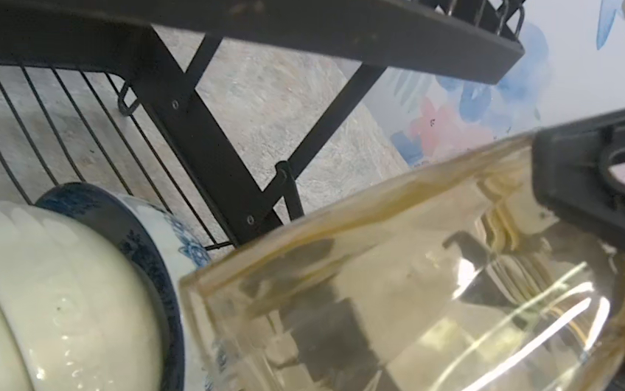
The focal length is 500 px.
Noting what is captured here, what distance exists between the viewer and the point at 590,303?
0.318 ft

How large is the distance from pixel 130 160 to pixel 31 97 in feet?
0.221

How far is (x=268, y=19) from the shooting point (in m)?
0.106

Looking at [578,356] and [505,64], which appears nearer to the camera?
[578,356]

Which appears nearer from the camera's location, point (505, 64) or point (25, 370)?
point (25, 370)

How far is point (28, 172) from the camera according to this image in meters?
0.347

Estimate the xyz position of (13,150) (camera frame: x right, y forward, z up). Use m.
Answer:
(-0.178, 0.352, 0.022)

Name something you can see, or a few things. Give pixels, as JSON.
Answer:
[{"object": "amber translucent tumbler", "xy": [411, 372]}]

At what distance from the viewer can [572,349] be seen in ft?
0.308

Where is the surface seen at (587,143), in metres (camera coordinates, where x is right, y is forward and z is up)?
(0.057, 0.097, 0.010)

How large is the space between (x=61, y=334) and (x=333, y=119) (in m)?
0.169

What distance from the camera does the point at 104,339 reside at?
18.1 cm

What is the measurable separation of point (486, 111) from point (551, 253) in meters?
0.572

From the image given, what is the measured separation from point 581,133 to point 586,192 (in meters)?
0.012

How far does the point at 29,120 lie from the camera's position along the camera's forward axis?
0.373 meters

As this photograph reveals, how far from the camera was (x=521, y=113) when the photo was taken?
604mm

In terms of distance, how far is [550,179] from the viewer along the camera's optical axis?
94 millimetres

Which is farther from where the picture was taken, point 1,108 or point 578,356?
point 1,108
